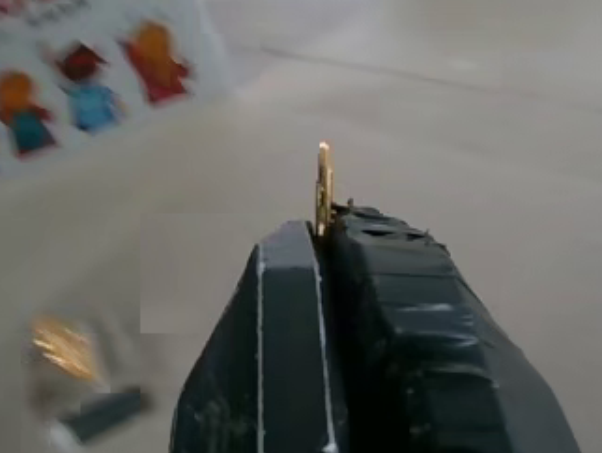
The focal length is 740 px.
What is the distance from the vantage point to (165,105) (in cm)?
35.6

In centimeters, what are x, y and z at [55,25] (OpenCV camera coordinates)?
(-11.3, -9.2, 32.9)

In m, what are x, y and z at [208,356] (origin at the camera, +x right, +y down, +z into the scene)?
(-0.009, 0.013, 0.072)

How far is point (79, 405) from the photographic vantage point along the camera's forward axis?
0.220 metres

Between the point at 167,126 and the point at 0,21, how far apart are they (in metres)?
0.090

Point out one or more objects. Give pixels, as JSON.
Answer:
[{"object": "coin", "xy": [320, 184]}]

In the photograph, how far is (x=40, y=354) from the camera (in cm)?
24.1

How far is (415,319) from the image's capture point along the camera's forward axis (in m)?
0.069

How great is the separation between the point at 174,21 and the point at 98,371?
179 millimetres

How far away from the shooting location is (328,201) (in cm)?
10.4

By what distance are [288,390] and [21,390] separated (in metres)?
0.194

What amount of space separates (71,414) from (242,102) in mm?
170

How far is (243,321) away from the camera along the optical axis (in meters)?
0.073

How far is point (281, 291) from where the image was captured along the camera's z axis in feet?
0.247

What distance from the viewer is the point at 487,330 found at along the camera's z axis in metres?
0.070
